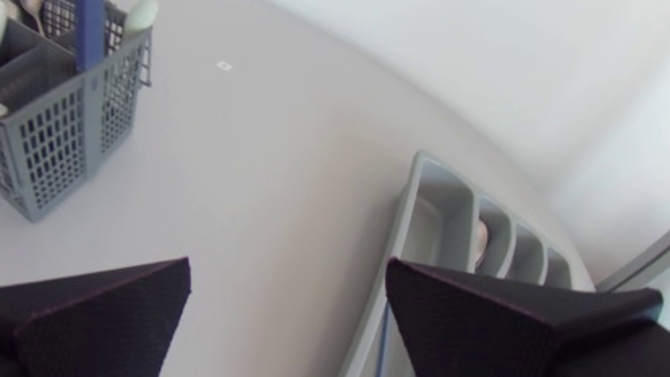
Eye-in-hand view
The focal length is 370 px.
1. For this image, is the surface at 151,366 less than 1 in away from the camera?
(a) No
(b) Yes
a
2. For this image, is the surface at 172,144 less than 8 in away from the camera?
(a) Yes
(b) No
b
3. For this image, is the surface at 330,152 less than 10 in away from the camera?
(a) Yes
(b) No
b
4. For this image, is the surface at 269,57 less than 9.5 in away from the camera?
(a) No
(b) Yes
a
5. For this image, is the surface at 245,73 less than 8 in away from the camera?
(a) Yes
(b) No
b
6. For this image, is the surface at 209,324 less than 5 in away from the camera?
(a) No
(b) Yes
a
